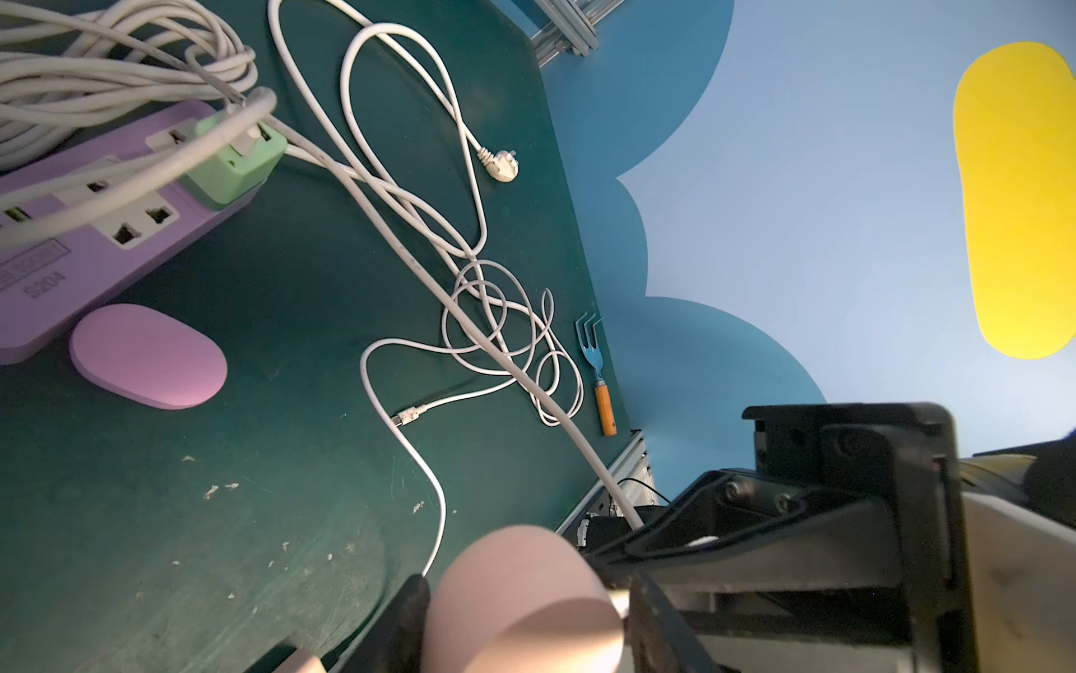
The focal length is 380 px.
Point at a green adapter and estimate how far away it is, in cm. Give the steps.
Position in the image: (230, 174)
Endpoints: (196, 197), (283, 136)
Span in pixels = √((283 - 196)² + (197 - 136)²) = 106 px
Real span ≈ 5.4 cm
Distance = focal length × real span / span in pixels = 380 × 5.4 / 106 = 19.4 cm
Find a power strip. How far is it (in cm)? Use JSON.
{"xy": [154, 225], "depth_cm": 19.1}
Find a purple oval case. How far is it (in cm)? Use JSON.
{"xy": [140, 354], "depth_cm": 18.4}
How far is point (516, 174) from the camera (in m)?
0.540
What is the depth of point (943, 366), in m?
0.521
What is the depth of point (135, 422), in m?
0.194
